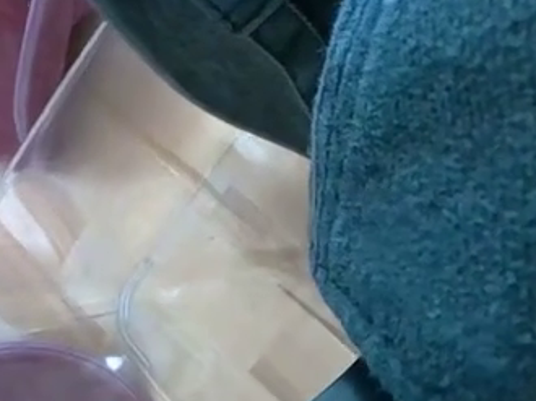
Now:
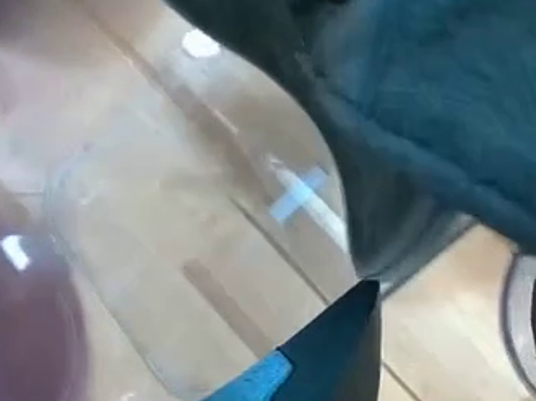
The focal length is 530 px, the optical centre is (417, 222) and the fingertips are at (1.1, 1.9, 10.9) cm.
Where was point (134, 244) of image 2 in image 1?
[203, 349]
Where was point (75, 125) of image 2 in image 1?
[137, 241]
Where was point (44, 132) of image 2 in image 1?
[110, 251]
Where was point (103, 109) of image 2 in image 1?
[159, 221]
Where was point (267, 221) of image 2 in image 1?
[322, 309]
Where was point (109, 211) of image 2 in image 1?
[177, 319]
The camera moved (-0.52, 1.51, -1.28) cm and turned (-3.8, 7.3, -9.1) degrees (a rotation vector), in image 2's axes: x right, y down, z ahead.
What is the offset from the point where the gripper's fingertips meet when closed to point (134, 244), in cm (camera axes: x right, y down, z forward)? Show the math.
Match in image 1: (203, 349)
Lens distortion: small
Corrected for the turn = (203, 349) rotated by (3.8, -7.3, 9.1) degrees = (107, 277)
Parallax in y = 277 − 244 = 33 px
Pixels from centre = 277 − 222 = 55 px
Depth = (focal length × move down − pixels from centre × move ahead) / parallax = (530 × 1.51 − 55 × (-1.28)) / 33 = (800.3 − (-70.4)) / 33 = 870.7 / 33 = 26.4 cm
Right of the camera ≈ -14.3 cm
Down from the camera ≈ 1.1 cm
From the fingertips = (right, down, depth) − fingertips = (-14.3, 1.1, 26.4) − (1.1, 1.9, 10.9) = (-15.4, -0.8, 15.5) cm
Between the fingers? no
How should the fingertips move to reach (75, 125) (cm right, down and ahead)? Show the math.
Match in image 1: (137, 241)
Lens distortion: small, but the point shifts too little to triangulate reliably
Estimated depth ≈ 26.9 cm
Right of the camera ≈ -17.6 cm
Down from the camera ≈ -5.0 cm
From the fingertips = (right, down, depth) − fingertips = (-17.6, -5.0, 26.9) − (1.1, 1.9, 10.9) = (-18.7, -6.9, 16.0) cm
Between the fingers? no
